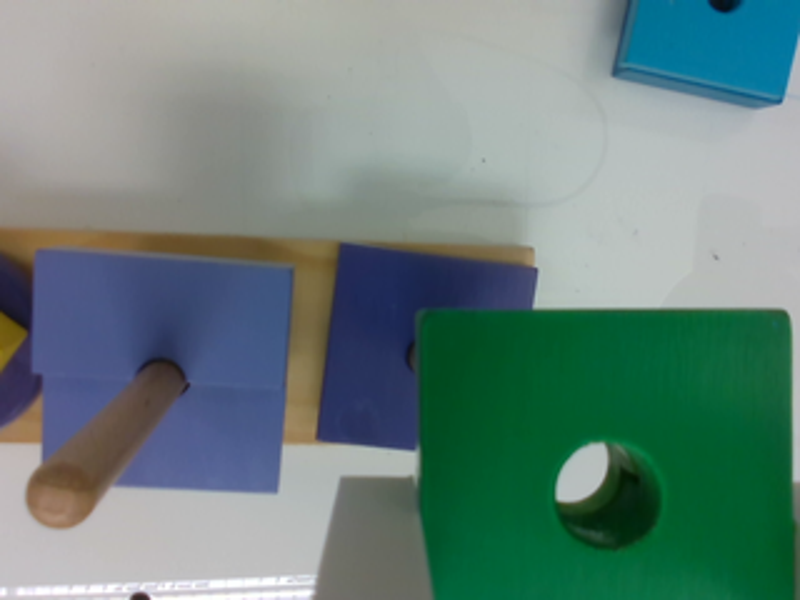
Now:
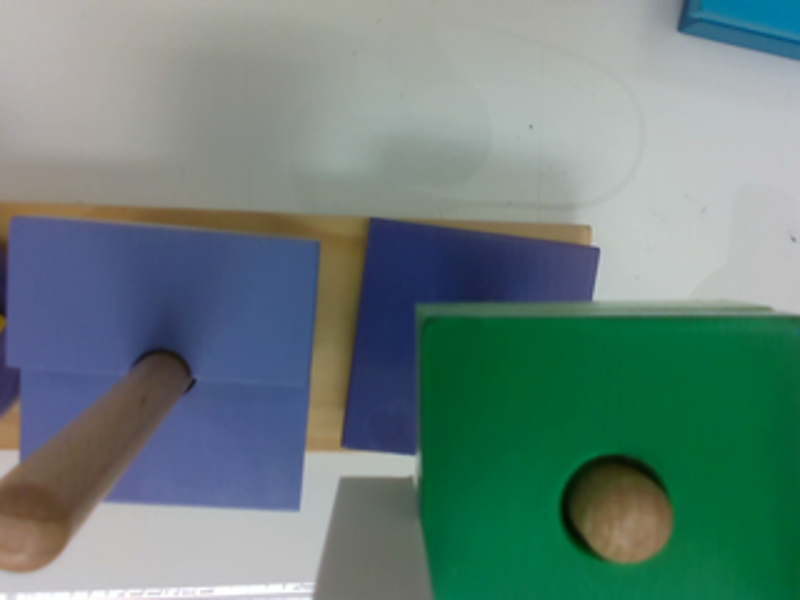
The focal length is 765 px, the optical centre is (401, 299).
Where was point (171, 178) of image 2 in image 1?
[168, 206]
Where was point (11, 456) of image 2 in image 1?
[33, 448]
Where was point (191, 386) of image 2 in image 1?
[185, 389]
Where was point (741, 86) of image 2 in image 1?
[667, 124]
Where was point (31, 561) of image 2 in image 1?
[69, 519]
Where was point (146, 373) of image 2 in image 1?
[149, 379]
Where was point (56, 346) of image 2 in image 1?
[73, 356]
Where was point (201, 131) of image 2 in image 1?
[194, 165]
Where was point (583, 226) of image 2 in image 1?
[527, 248]
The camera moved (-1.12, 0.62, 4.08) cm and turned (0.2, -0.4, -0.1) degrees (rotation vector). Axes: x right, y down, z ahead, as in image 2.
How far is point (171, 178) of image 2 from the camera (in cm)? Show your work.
Match in image 1: (168, 206)
Lens distortion: small
With the camera's turn undone = (168, 206) rotated by (-0.2, 0.4, 0.1) degrees = (174, 208)
Parallax in y = 208 − 178 = 30 px
Pixels from centre = 208 − 299 = -91 px
Depth = (focal length × move down − pixels from centre × move ahead) / parallax = (765 × 0.62 − (-91) × 4.08) / 30 = (474.3 − (-371.28)) / 30 = 845.58 / 30 = 28.2 cm
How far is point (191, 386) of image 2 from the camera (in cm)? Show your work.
Match in image 1: (185, 389)
Lens distortion: small
With the camera's turn undone = (185, 389) rotated by (-0.2, 0.4, 0.1) degrees = (191, 391)
Parallax in y = 391 − 386 = 5 px, too small to triangulate
Depth by eye ≈ 20.3 cm
